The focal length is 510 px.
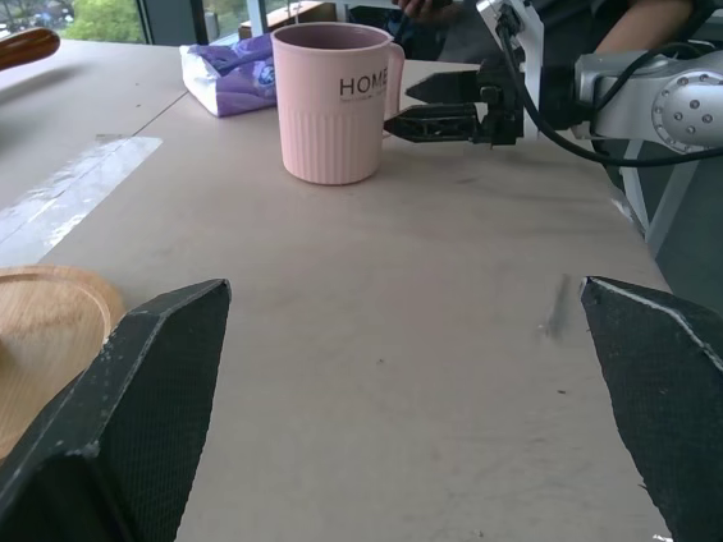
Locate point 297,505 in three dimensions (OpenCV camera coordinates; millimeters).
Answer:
(-24, 88, 190)

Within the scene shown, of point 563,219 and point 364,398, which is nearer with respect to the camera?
point 364,398

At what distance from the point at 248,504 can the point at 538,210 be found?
27.1cm

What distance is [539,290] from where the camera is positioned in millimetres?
290

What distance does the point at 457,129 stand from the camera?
406 mm

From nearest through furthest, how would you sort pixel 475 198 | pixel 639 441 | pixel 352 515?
pixel 639 441
pixel 352 515
pixel 475 198

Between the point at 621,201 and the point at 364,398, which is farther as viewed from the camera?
the point at 621,201

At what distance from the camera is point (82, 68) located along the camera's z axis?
62.1cm

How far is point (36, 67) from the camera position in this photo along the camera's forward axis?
62.8 centimetres

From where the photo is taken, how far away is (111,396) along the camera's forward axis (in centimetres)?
6.1

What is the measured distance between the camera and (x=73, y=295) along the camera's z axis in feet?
0.877

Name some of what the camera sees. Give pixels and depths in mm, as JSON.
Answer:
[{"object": "mug", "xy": [334, 104], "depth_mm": 347}]

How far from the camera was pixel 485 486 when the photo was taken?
0.643 ft

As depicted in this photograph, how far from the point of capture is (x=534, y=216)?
0.350 meters

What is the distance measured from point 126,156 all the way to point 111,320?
8.84 inches

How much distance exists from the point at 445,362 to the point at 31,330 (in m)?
0.206

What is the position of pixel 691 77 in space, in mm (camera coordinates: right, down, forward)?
(218, -128, 328)

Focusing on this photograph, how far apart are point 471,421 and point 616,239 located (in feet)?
0.633
